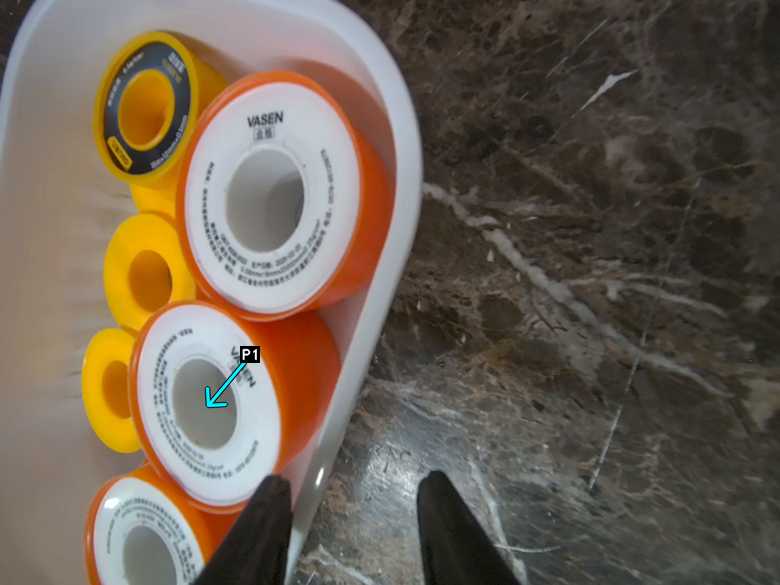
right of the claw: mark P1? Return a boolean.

False

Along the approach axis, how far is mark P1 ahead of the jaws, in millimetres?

38 millimetres.

